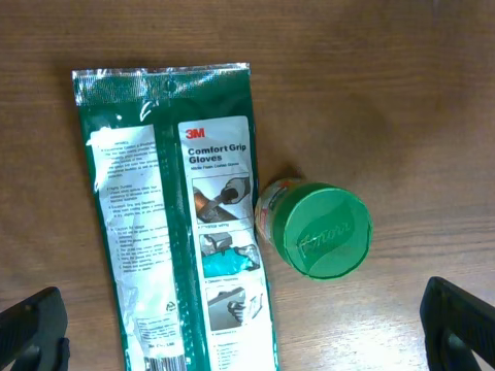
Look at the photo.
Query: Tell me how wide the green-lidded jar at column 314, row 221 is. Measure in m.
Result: It measures about 0.061m.
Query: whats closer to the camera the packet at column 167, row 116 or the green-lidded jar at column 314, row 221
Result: The green-lidded jar is nearer the lens.
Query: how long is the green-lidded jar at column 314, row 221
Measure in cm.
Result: Roughly 9.0cm at its longest.
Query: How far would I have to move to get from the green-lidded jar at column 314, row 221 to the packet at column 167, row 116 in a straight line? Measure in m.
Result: The distance is about 0.142m.
